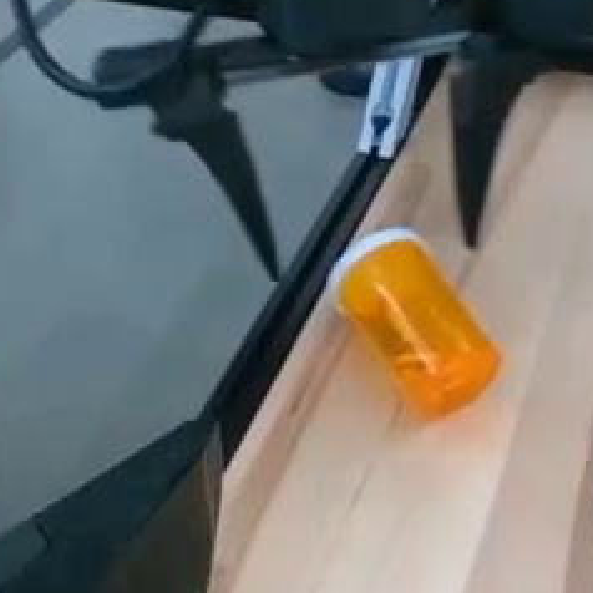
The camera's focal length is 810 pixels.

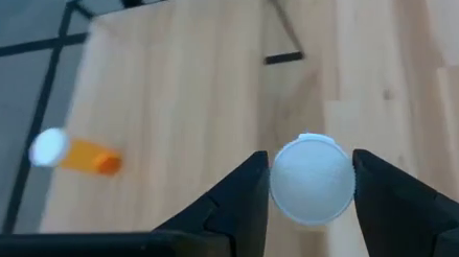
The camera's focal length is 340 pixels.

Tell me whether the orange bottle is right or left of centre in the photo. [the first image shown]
right
